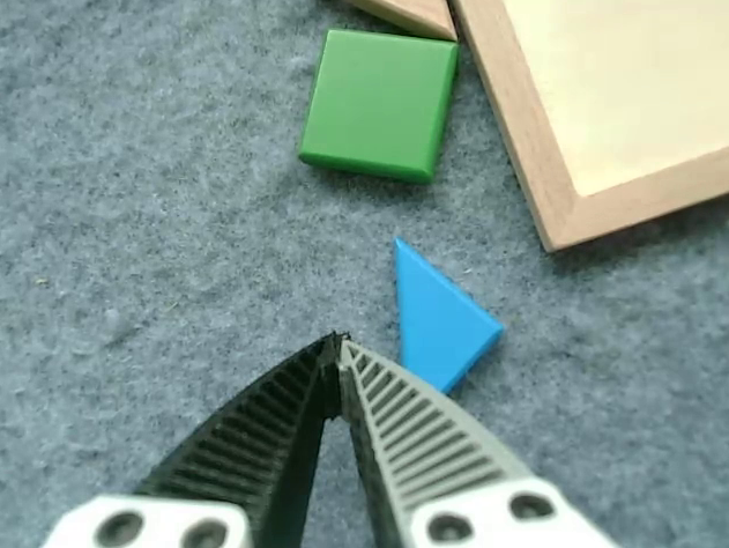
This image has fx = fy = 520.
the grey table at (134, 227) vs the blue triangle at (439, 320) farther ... the grey table
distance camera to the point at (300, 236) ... 14cm
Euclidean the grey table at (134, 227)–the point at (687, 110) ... 15cm
